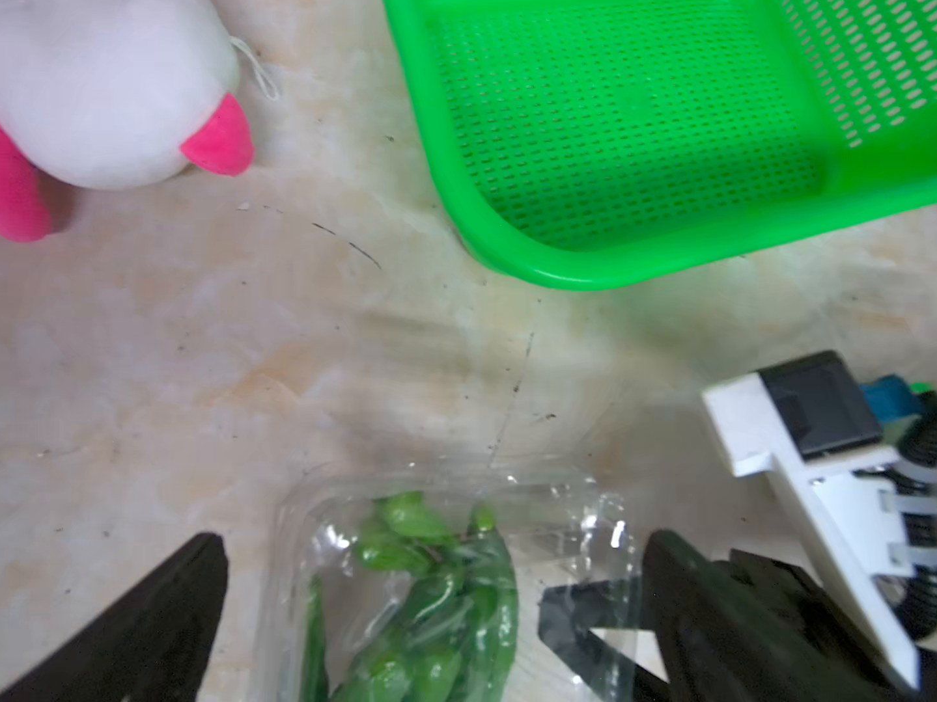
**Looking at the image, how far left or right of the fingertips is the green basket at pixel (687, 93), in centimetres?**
19.5 right

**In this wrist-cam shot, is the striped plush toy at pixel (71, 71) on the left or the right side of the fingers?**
left

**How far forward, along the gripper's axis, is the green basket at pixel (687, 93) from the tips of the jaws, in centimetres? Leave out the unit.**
30.6

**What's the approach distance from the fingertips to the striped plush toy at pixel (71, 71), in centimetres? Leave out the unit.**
14.6

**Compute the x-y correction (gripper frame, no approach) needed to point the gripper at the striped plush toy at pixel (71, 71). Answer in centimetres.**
15.3 left / 8.8 up

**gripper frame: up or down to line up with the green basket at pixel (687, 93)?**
up

